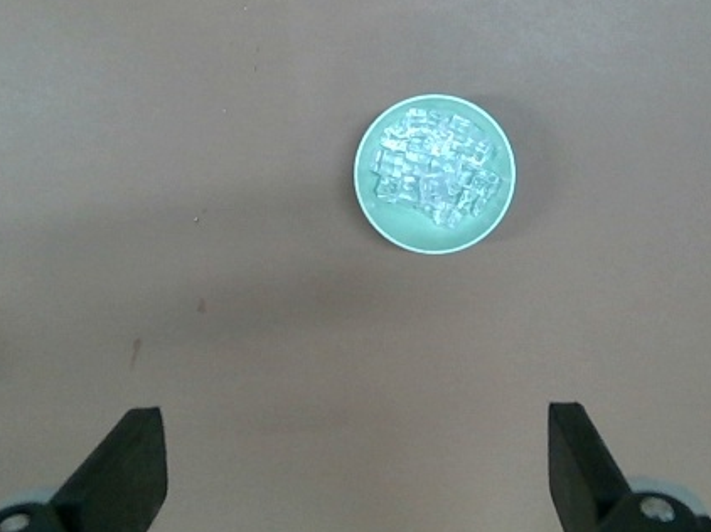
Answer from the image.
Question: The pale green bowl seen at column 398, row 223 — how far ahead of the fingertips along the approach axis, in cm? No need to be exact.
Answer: 41

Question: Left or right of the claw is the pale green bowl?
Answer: right

